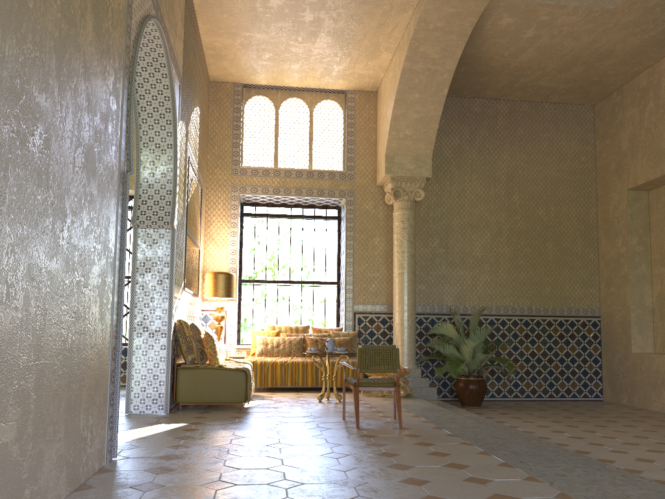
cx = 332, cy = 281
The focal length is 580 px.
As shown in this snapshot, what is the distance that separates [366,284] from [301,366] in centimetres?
307

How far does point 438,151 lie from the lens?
15.8 m

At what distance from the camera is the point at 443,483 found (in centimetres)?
527

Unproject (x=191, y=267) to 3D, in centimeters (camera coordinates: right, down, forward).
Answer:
(-327, -33, 1339)

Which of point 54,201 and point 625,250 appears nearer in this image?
point 54,201

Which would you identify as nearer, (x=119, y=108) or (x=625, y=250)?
(x=119, y=108)

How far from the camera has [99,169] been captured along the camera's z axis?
5377mm

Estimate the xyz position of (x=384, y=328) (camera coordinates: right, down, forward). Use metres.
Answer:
(1.38, 1.23, 15.18)

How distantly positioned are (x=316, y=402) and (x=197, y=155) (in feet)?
20.0

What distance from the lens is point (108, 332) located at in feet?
19.1

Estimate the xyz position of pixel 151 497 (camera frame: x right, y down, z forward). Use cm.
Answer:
(-149, 177, 473)

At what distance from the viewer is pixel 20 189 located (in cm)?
367

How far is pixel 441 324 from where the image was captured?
46.6ft

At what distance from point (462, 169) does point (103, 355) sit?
485 inches

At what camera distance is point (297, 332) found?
575 inches

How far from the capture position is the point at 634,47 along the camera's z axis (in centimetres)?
1318

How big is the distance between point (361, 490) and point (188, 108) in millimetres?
8705

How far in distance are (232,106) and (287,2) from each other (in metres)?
4.16

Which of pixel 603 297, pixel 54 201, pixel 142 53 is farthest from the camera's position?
pixel 603 297

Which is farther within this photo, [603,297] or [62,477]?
[603,297]

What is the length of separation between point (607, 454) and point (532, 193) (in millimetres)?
9139

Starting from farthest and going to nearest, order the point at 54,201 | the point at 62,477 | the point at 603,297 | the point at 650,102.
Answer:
1. the point at 603,297
2. the point at 650,102
3. the point at 62,477
4. the point at 54,201

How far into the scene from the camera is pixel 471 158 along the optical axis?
15.9 metres
